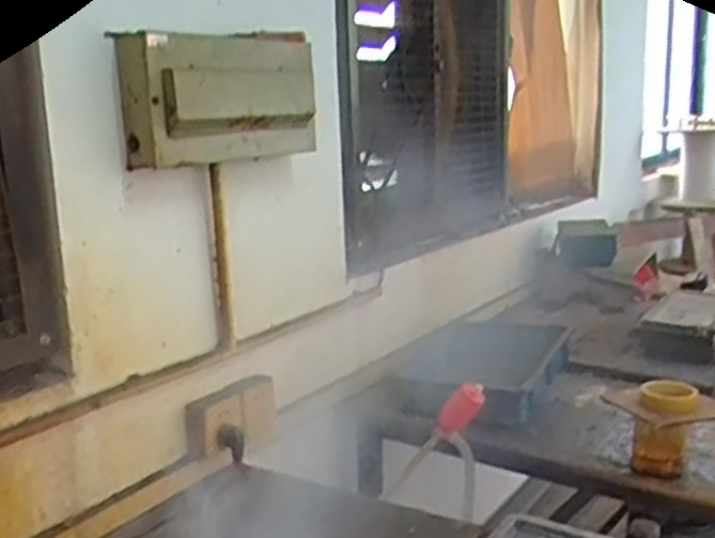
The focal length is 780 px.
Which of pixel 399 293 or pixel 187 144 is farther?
pixel 399 293

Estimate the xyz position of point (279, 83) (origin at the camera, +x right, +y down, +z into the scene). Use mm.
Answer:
(-129, -306, 1284)

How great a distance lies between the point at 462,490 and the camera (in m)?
1.54

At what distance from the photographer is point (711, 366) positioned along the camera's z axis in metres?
1.97

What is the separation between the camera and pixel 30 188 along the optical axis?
1.02 meters

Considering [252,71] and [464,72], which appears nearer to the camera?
[252,71]

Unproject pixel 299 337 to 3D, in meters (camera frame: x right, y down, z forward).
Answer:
(-0.113, 0.134, 1.523)

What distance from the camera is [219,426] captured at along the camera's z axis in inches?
51.32

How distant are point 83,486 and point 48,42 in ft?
2.04

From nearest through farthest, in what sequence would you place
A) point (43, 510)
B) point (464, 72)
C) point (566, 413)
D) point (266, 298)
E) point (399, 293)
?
point (43, 510)
point (266, 298)
point (566, 413)
point (399, 293)
point (464, 72)

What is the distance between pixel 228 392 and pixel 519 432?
0.58 meters

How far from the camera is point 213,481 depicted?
760 millimetres

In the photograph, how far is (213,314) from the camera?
4.364ft

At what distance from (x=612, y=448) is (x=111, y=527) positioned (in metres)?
0.94

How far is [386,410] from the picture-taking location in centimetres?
160.6

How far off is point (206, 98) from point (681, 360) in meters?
1.44

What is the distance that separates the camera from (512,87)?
2384 mm

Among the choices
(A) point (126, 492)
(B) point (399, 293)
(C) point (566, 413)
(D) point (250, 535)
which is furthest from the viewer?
(B) point (399, 293)

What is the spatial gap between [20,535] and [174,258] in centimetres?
45.2

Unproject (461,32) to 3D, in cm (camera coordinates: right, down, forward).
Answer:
(28.4, -64.6, 212.2)

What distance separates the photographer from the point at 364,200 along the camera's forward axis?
1.75 m

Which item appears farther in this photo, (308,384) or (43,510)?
(308,384)

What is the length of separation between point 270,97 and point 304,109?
8.3 centimetres
